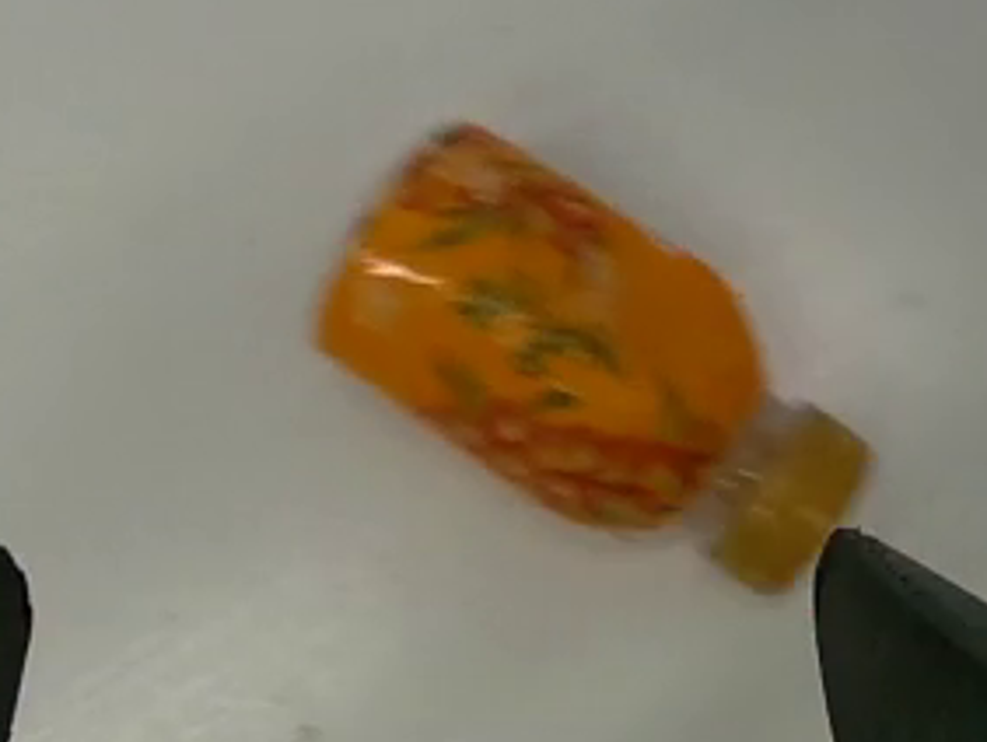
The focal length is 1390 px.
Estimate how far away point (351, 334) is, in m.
0.288
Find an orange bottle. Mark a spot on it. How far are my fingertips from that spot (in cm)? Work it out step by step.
Where the fingertips would meet: pixel (416, 574), depth ~ 14.9 cm
Orange bottle: pixel (579, 351), depth ~ 27.3 cm
Forward = object depth - fingertip depth = 27.3 - 14.9 = 12.4 cm
Right of the fingertips ~ 2.8 cm
Down from the fingertips ~ -2.8 cm
Total distance = sqrt(forward**2 + right**2 + down**2) = sqrt(12.4**2 + 2.8**2 + (-2.8)**2) = 13.0 cm
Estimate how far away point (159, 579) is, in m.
0.344
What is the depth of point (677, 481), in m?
0.278
